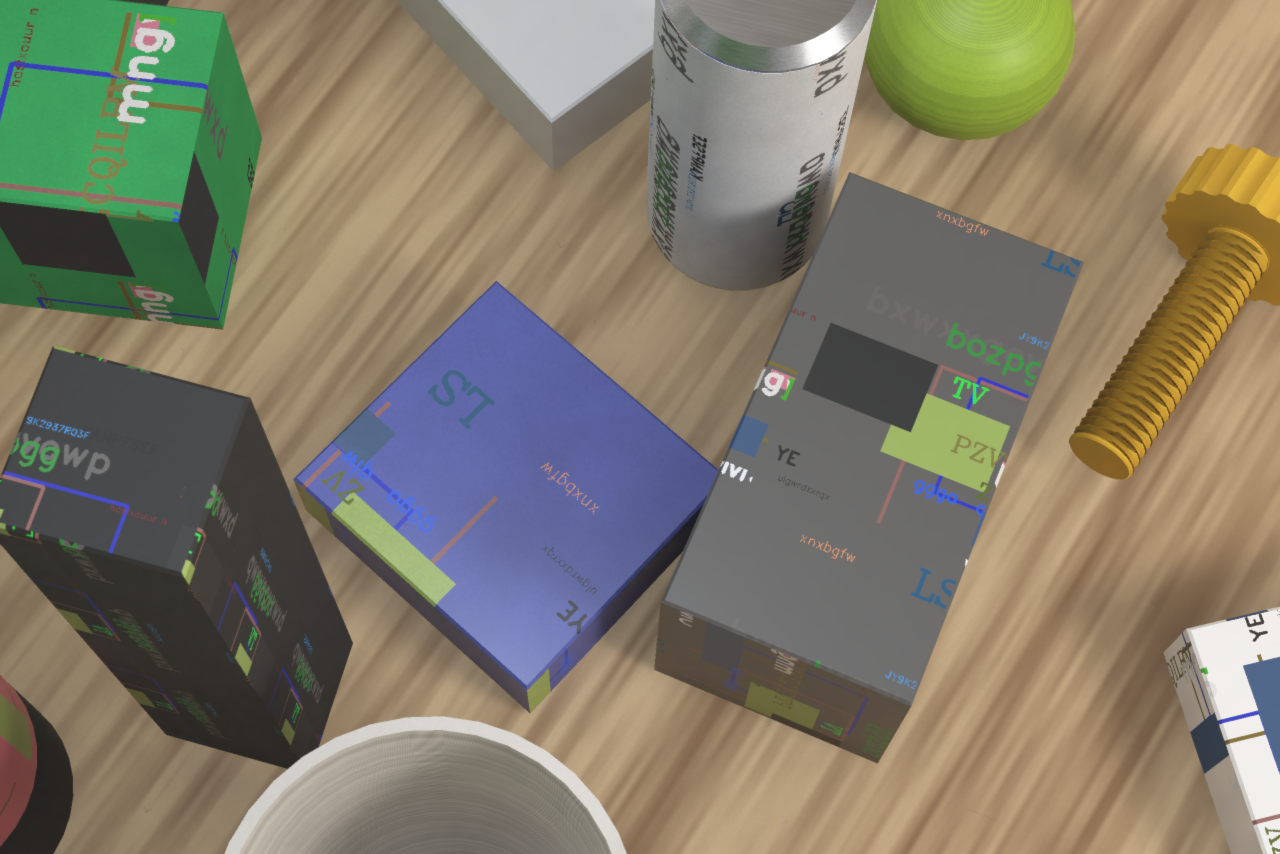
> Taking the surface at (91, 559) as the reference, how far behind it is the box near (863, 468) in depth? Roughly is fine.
About 13 centimetres
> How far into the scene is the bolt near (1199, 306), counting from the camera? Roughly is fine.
About 60 centimetres
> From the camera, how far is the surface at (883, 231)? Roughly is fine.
About 56 centimetres
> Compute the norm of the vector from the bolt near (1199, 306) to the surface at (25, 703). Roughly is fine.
About 33 centimetres
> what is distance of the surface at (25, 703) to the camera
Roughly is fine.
About 55 centimetres
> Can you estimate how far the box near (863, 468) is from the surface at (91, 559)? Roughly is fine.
About 20 centimetres
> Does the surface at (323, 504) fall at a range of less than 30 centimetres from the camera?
No
